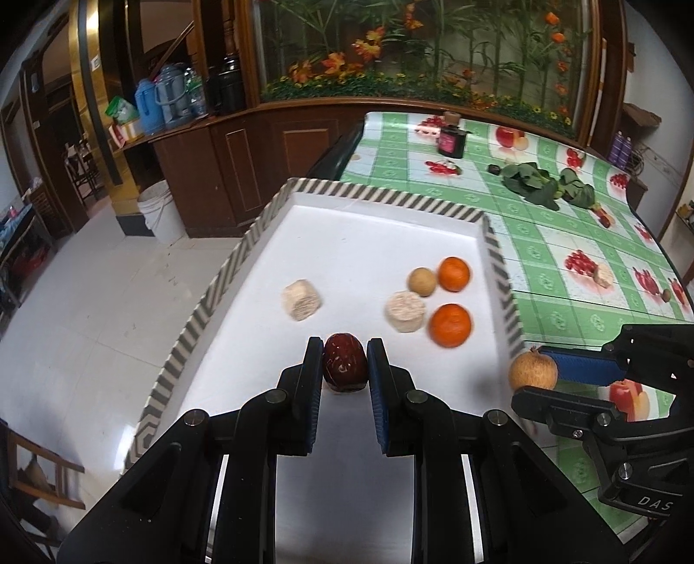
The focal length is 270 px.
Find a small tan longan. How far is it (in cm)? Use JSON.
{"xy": [422, 281], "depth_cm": 21.2}
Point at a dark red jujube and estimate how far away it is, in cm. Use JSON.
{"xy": [344, 362], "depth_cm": 11.3}
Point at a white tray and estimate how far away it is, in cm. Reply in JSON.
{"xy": [390, 203], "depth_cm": 28.2}
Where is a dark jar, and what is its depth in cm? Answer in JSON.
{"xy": [452, 139], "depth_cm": 43.7}
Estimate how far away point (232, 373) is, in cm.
17.0
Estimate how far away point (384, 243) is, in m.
0.27
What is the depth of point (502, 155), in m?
0.49
